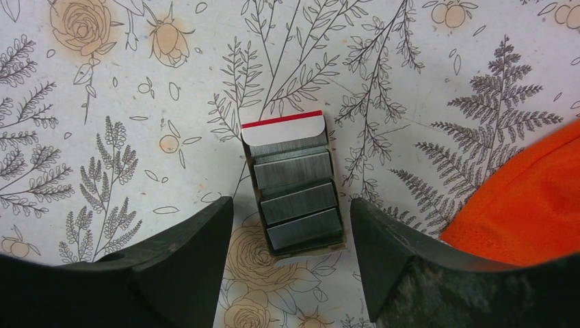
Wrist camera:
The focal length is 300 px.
[INFO] the small box near (288, 158) width, estimated: 39 millimetres.
[INFO] longest extent of the small box near (288, 158): 73 millimetres.
